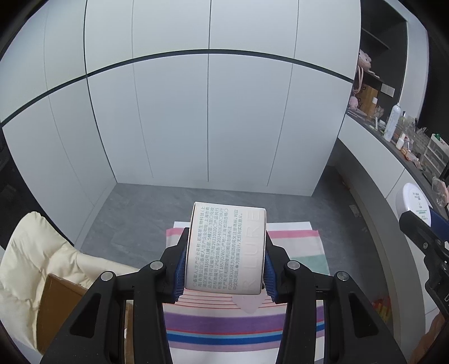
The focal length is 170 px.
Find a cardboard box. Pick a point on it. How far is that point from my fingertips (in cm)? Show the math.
Where the fingertips would meet: at (223, 234), depth: about 13.1 cm
Cardboard box: at (225, 261), depth: about 8.6 cm
Ahead = object depth - fingertip depth = 8.6 - 13.1 = -4.5 cm
Right of the fingertips: about 0.1 cm
Down from the fingertips: about 0.3 cm
Total distance = sqrt(ahead^2 + right^2 + down^2) = sqrt((-4.5)^2 + 0.1^2 + 0.3^2) = 4.5 cm
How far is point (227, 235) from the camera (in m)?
0.091
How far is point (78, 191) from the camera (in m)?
0.912
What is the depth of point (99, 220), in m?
1.109
